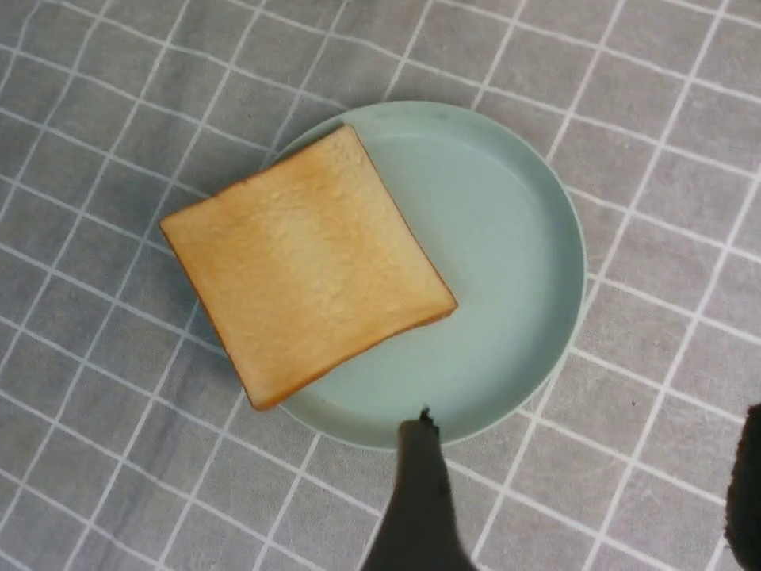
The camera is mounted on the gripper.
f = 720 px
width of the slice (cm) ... 11.0
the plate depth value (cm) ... 38.9
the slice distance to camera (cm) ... 36.6
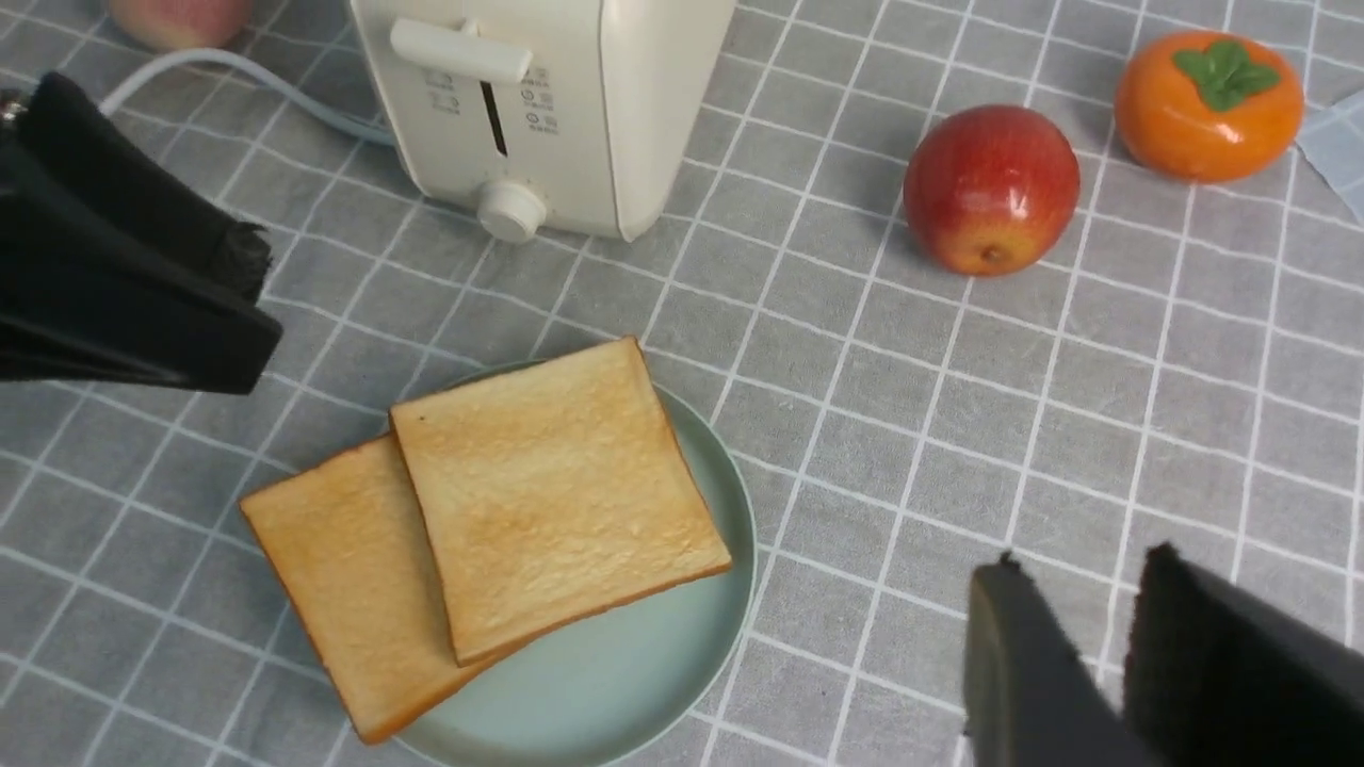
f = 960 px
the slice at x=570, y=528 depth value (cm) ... 40.2
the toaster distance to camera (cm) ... 39.8
